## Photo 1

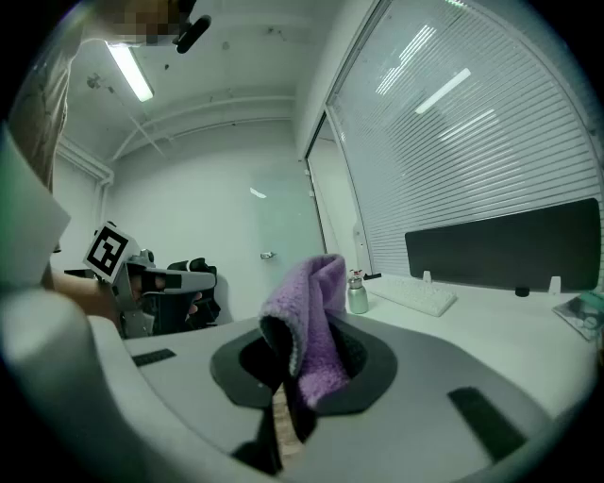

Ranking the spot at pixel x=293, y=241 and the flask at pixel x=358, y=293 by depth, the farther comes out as the spot at pixel x=293, y=241.
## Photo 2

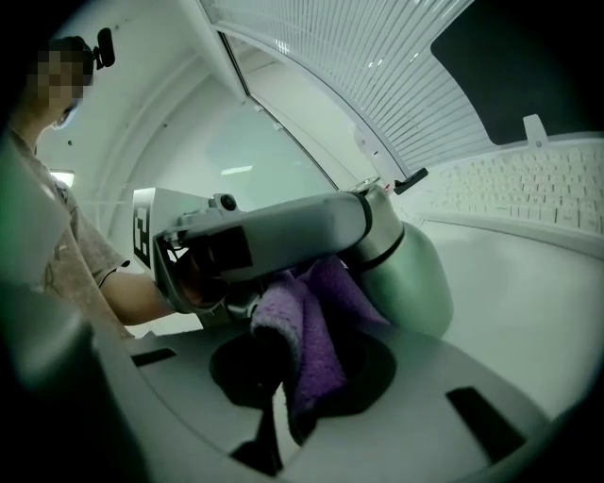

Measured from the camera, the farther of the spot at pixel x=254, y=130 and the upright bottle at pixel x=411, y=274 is the spot at pixel x=254, y=130.
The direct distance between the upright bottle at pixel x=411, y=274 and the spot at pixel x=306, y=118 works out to 2.2 meters.
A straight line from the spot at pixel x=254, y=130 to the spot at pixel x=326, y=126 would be 0.9 meters long.
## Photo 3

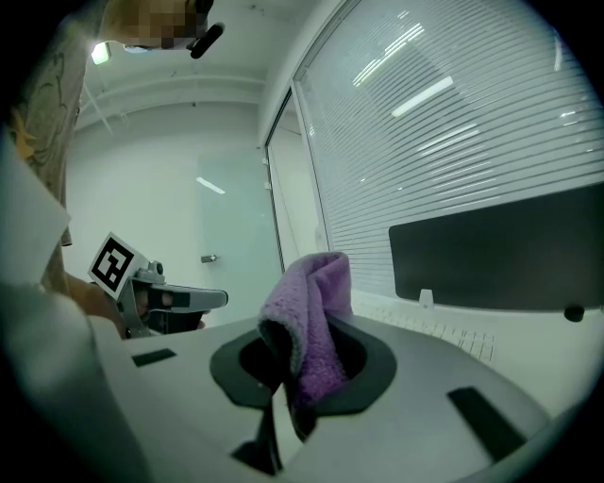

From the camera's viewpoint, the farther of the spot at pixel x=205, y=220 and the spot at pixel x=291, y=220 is the spot at pixel x=291, y=220.
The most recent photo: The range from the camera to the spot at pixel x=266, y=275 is 1.6 meters.
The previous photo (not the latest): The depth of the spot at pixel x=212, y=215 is 0.1 meters.
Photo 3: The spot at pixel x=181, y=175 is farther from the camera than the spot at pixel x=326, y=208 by 0.6 meters.
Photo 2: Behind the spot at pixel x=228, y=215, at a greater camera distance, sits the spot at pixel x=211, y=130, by 1.2 meters.
